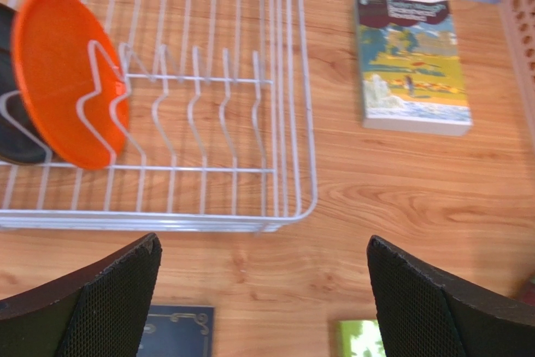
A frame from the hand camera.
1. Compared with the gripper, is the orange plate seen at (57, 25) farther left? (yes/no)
Yes
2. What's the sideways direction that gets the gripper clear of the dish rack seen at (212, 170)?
Right
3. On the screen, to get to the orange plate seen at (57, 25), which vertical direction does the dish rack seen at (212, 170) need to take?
Up
